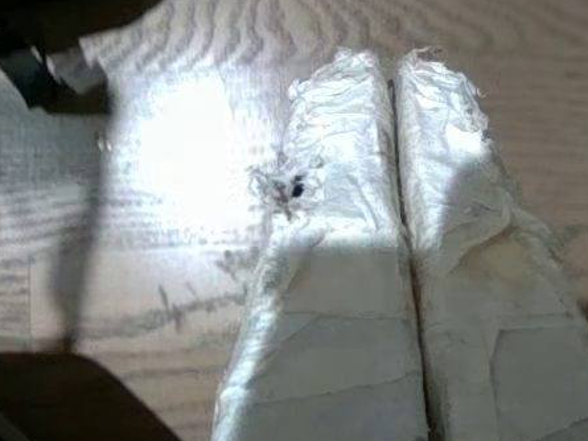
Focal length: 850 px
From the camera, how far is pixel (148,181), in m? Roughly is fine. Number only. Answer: 0.64
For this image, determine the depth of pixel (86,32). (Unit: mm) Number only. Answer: 645
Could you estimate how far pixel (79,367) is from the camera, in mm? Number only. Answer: 646
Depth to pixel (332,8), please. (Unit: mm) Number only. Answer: 635
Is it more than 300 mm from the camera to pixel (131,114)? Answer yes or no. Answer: yes
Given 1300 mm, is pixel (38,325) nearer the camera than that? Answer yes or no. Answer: yes
